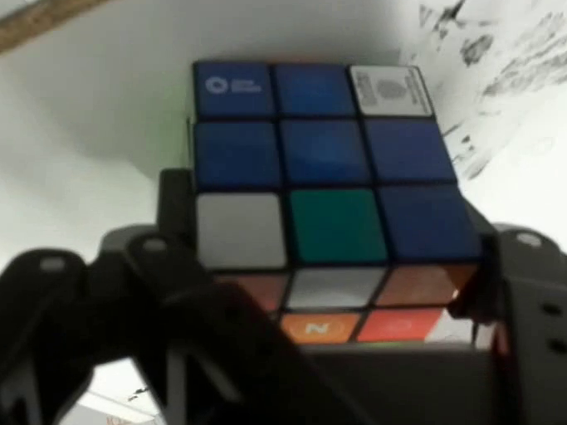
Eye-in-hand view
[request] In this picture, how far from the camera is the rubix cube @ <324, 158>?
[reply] 0.143 meters
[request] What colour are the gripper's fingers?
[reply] Black
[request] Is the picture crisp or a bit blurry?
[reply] A bit blurry
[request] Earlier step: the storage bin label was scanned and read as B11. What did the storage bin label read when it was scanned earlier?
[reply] It read B11
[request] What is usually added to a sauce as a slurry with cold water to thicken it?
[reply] Cornstarch
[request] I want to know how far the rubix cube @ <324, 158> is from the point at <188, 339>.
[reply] 0.063 meters
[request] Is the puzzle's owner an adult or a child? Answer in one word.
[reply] Unknown
